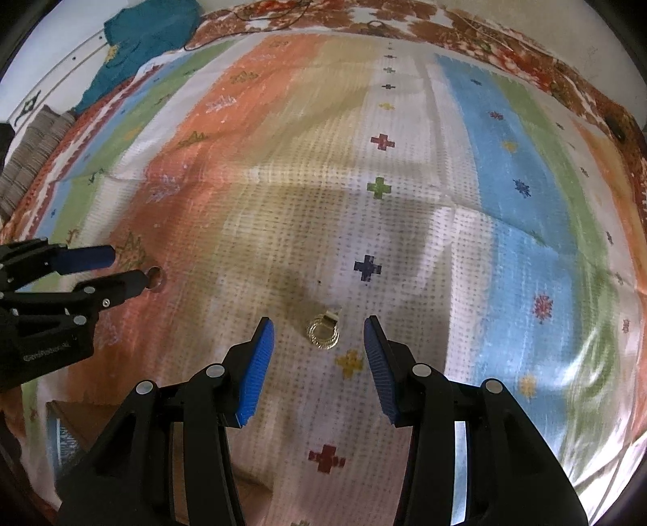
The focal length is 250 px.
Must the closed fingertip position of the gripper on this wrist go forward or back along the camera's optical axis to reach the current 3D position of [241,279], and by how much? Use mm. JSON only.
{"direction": "forward", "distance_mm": 20}

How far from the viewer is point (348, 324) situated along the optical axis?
13.4 cm

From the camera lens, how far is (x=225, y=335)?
0.450ft

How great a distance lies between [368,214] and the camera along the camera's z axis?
0.157 metres

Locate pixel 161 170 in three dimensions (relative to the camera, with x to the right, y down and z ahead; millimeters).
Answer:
(-158, -92, 194)

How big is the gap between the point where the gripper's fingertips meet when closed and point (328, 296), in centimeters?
2.2

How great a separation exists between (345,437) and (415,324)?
0.074 m

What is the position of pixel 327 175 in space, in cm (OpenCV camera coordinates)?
(0.3, -6.3, 17.0)

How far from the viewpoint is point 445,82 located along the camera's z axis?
236mm

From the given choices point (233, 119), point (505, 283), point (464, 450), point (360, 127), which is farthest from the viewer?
point (233, 119)

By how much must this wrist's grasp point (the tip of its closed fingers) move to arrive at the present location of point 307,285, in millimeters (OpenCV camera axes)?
(-10, -24, 16)

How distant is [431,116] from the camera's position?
0.198m

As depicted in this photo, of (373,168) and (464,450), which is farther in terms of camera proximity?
(373,168)

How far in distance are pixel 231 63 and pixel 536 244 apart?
45.4cm

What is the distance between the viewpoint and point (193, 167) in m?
0.191

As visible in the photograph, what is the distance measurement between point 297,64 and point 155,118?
20.6 cm

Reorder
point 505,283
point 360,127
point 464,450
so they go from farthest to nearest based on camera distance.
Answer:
point 360,127, point 505,283, point 464,450

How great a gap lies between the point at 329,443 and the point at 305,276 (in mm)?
98

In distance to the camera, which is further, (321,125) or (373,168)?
(321,125)

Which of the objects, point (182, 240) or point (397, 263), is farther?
point (182, 240)

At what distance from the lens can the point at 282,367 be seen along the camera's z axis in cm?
12.8

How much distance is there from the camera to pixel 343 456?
0.104m

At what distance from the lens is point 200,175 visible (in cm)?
18.6

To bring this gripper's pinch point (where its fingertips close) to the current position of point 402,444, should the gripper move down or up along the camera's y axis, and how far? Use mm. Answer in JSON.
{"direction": "down", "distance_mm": 59}

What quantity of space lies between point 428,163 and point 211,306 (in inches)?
7.42

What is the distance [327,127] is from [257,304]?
157 mm

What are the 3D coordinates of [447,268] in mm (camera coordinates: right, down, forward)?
(76, 2, 139)
